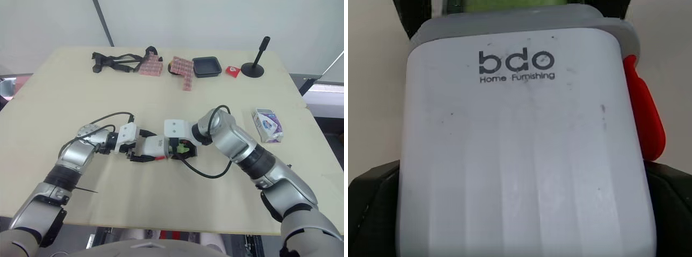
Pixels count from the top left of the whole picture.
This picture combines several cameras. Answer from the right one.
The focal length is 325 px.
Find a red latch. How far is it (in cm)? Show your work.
Position in the image: (644, 113)
Edges: (635, 56), (656, 158)
Apparent size = sqrt((656 - 635)^2 + (158 - 56)^2) = 104 px
True size ≈ 3.0 cm
Depth = focal length * true size / apparent size = 325 * 3.0 / 104 = 9.4 cm
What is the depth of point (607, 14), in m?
0.102
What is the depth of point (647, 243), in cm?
6.6
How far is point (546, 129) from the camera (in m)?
0.073
